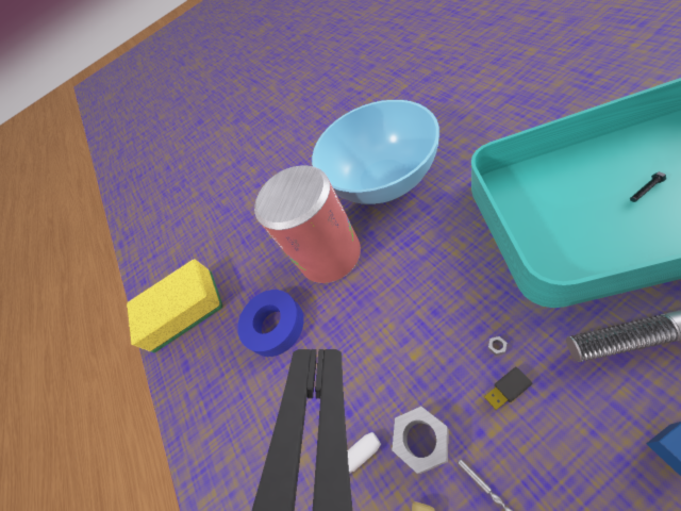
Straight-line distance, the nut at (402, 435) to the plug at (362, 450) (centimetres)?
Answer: about 3.6 cm
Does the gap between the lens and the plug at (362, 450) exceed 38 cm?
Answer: no
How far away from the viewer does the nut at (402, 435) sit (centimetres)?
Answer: about 25.8 cm
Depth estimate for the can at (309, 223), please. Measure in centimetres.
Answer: about 29.0 cm
